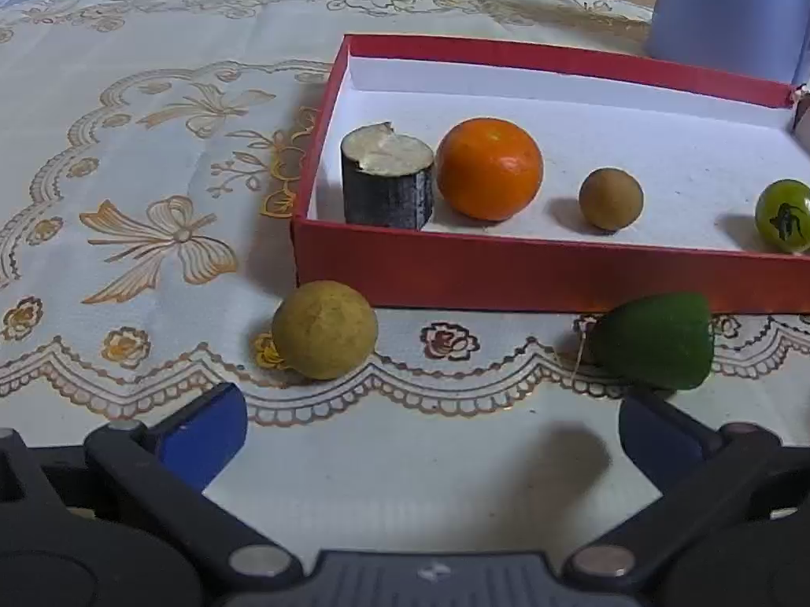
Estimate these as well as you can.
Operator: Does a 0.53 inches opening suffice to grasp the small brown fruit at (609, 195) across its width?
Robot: no
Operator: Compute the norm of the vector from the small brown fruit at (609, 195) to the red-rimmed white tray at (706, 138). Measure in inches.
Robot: 5.7 inches
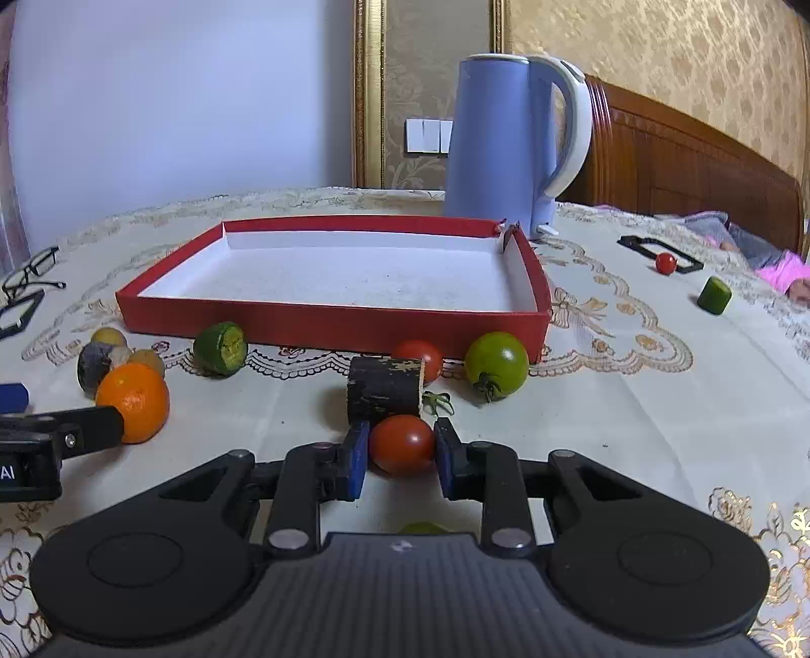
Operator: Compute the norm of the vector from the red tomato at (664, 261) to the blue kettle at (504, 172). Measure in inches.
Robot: 8.6 inches
